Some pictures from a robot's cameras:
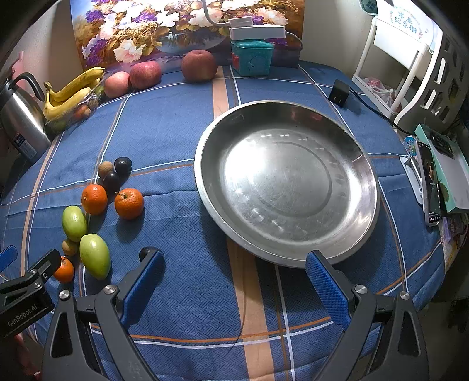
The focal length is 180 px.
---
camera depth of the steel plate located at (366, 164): 8 inches
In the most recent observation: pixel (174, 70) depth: 14 inches
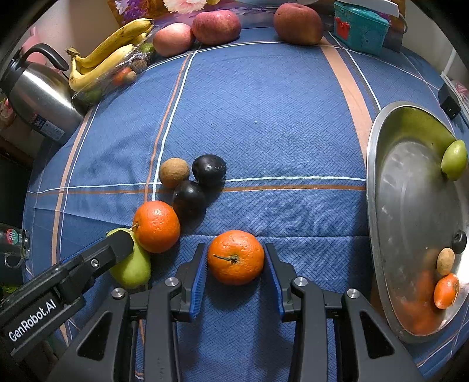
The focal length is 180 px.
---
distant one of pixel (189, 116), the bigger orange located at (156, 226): Pixel (189, 116)
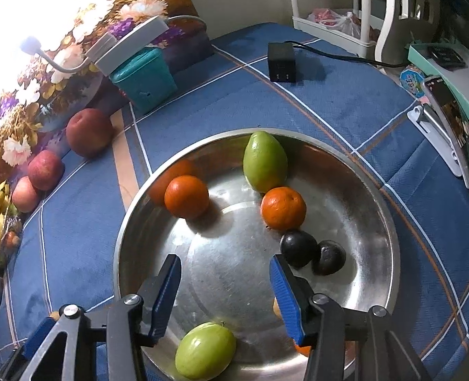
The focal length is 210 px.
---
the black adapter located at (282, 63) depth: 9 inches
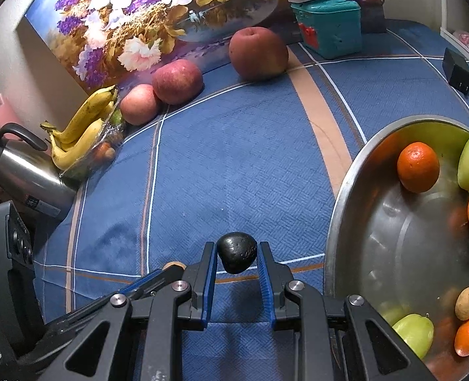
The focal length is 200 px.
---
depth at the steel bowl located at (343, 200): 4 inches
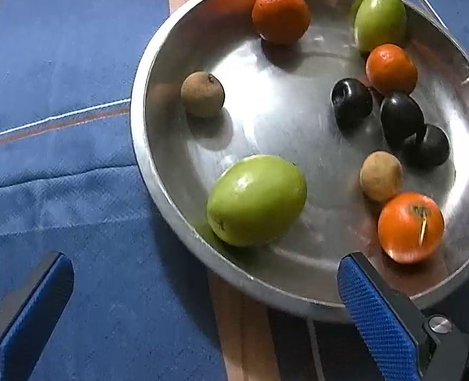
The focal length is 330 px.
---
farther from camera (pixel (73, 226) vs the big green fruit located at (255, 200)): Pixel (73, 226)
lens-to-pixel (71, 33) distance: 9 inches
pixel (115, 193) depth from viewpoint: 7 inches
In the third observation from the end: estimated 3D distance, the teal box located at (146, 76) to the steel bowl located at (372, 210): 12 inches
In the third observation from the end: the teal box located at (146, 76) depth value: 10 inches
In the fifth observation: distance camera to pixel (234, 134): 8 inches
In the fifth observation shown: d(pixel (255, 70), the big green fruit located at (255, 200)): 4 inches
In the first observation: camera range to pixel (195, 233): 7 inches
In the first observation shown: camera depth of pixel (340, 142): 9 inches
